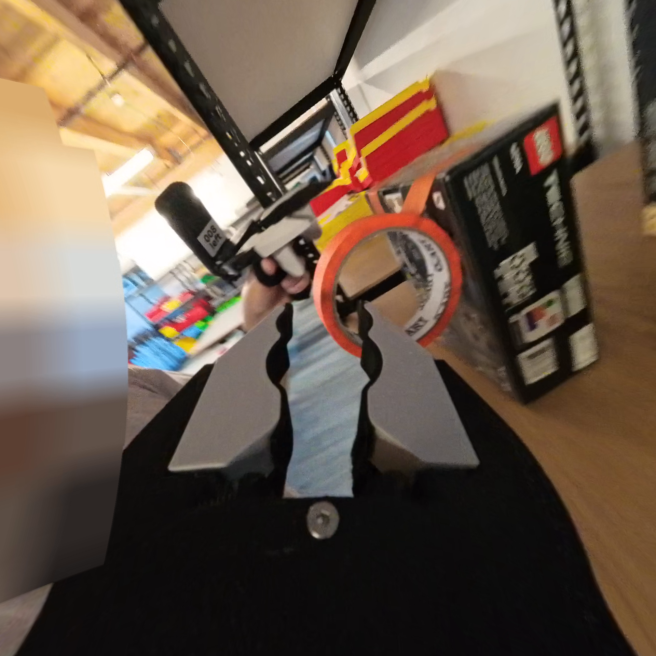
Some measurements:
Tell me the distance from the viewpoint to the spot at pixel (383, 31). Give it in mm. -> 960 mm.
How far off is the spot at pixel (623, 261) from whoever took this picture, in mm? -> 279 mm.
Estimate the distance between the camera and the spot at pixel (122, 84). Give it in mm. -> 3076 mm.
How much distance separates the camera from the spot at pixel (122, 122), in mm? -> 3635 mm.
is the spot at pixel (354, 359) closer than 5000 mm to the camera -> Yes.
